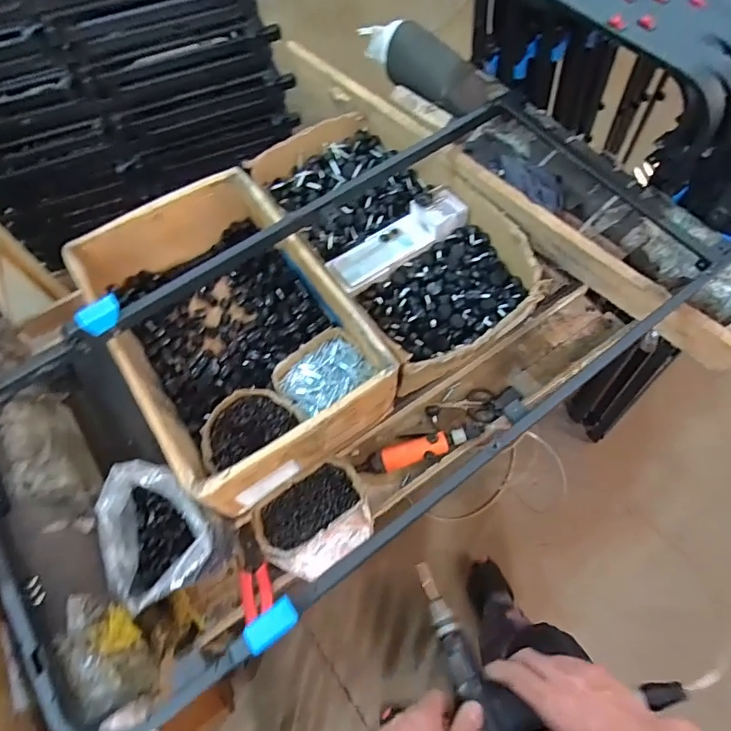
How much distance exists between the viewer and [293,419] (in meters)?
0.767

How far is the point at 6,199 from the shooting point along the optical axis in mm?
1543

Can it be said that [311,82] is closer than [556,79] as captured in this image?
No

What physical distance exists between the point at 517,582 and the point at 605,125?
5.170 feet

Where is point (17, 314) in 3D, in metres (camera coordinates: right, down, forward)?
(-0.854, -0.125, 1.146)

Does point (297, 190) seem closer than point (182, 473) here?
No

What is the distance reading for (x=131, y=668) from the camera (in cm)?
56.0

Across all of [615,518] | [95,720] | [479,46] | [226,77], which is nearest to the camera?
[95,720]

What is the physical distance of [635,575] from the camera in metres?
1.592

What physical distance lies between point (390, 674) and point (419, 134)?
53.05 inches

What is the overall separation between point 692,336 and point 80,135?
159.2 centimetres

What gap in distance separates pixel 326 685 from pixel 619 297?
1.203 m

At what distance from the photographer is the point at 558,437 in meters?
1.531

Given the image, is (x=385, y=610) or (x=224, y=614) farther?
(x=385, y=610)

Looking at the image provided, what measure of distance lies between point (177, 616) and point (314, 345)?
0.492 metres

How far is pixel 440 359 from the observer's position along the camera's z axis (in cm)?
75.6

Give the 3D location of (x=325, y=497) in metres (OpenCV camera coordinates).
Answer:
(-0.067, 0.218, 0.771)

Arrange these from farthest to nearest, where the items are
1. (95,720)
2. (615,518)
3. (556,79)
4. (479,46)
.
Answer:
(615,518) > (556,79) > (479,46) > (95,720)

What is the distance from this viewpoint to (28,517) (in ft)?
1.970

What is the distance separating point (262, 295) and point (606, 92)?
142.5 cm

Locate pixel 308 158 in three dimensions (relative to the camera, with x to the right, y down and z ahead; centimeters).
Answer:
(-12.5, -45.6, 102.6)

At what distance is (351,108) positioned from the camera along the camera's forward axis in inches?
40.87

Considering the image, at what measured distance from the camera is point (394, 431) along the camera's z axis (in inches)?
35.07
